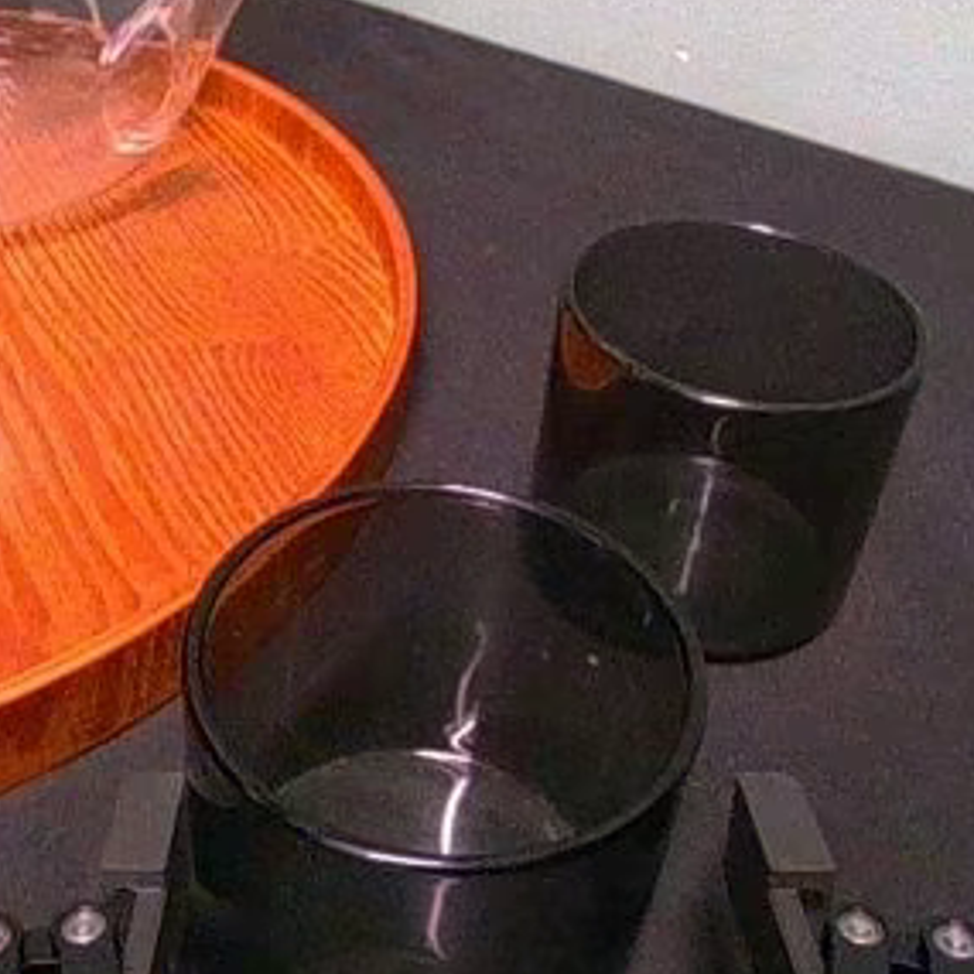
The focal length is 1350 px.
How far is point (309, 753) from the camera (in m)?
0.20
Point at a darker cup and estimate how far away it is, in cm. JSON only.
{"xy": [736, 490], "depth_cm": 22.5}
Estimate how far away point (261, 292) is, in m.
0.34
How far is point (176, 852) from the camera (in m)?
0.17
